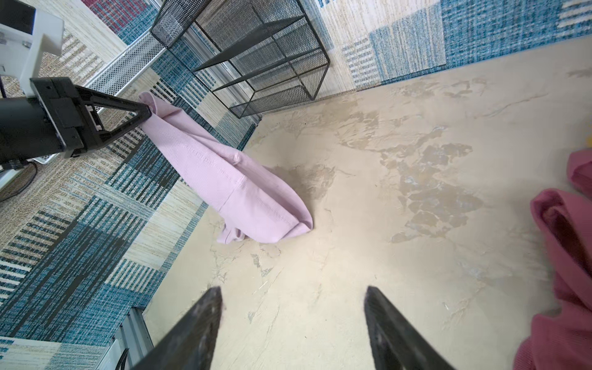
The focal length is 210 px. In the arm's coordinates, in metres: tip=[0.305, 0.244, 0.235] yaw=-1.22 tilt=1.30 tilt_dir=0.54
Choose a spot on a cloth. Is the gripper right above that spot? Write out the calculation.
Cloth: at (264, 212)
Spot straight below the gripper: (404, 355)
Offset right in the picture ≈ -0.140 m
Offset up in the picture ≈ 0.182 m
Picture right, in the arm's axes = (cos(yaw), sin(yaw)) = (cos(-1.22), sin(-1.22)) = (0.344, -0.939)
Picture up, in the arm's axes = (-sin(yaw), cos(yaw)) = (0.939, 0.344)
Move = offset right × picture right + offset up × picture up = -0.140 × (0.344, -0.939) + 0.182 × (0.939, 0.344) = (0.123, 0.194) m
New position = tip + move = (0.305, 0.244) + (0.123, 0.194) = (0.428, 0.438) m
Length of the move = √(0.123² + 0.194²) = 0.230 m
Lined up (within 0.02 m)? 0.230 ≥ 0.02, so no
